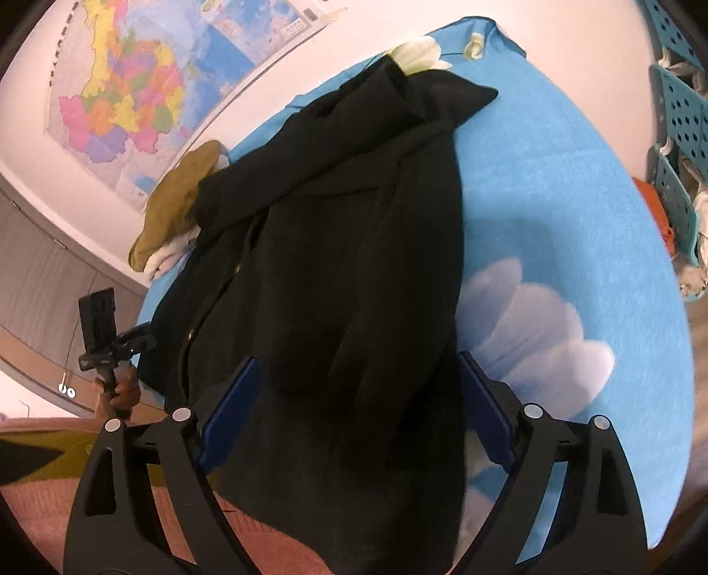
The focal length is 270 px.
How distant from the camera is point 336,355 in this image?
148 mm

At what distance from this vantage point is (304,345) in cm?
16.5

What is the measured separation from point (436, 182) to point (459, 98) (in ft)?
0.34

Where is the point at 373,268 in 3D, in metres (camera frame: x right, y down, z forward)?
(0.012, -0.011, 0.153)

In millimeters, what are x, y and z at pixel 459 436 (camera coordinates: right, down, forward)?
(45, 62, 97)

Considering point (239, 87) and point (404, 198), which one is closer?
point (404, 198)

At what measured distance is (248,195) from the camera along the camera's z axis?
29.3 cm

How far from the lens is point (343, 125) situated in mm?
210

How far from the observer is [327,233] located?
0.675 ft

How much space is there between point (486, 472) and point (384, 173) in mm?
201

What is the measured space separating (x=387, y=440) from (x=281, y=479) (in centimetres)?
7.3

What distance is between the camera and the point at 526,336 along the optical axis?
102mm

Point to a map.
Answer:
(133, 97)

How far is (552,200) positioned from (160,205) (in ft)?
2.07

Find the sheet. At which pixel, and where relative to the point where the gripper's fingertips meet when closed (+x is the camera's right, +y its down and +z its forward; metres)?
(553, 186), offset (0.117, -0.096, -0.008)

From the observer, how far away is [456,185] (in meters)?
0.16

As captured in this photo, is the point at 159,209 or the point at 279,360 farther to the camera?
the point at 159,209

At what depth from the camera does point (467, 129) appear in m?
0.19

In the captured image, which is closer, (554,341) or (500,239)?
(554,341)
